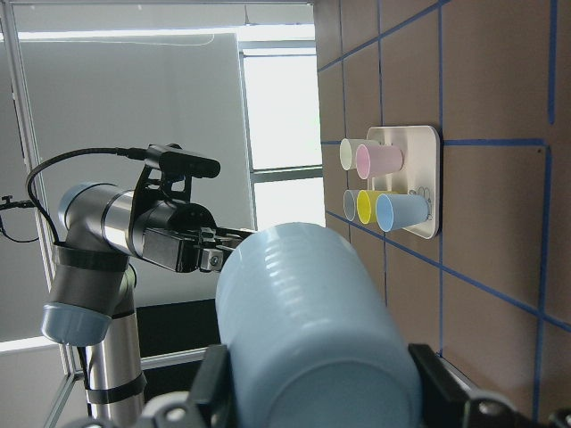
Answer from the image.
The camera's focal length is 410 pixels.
Input: What's the range from the camera to the surface at <399, 31> in cm? Digits only.
Output: 85.7
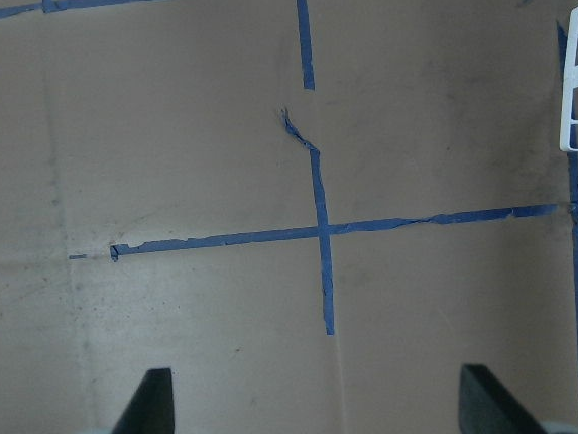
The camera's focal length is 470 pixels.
Input: What's the range from the camera to the surface at <87, 78> in cm? Digits only.
Output: 44.2
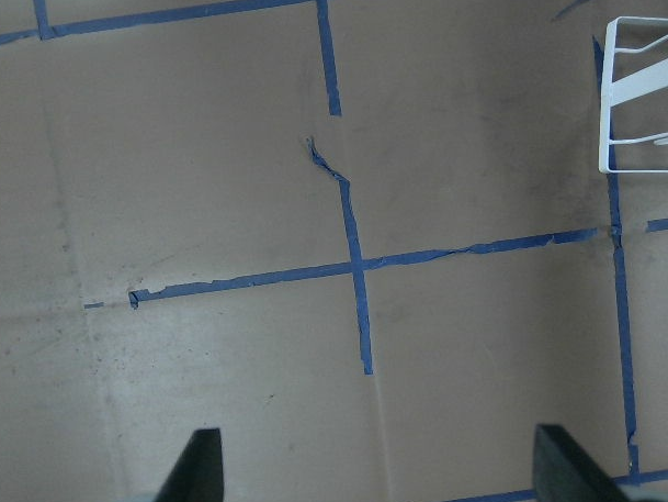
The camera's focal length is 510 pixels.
Input: What's the range from the camera to the surface at <660, 240> in cm? Digits only.
Output: 45.8
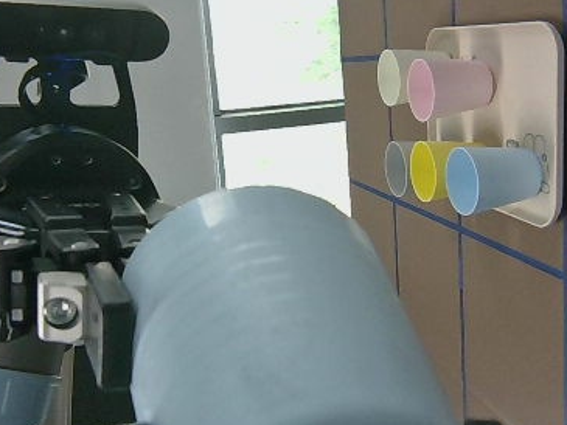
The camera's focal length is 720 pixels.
Input: What's the range from the camera to the surface at <271, 289> in cm? Digits only.
Output: 14.3
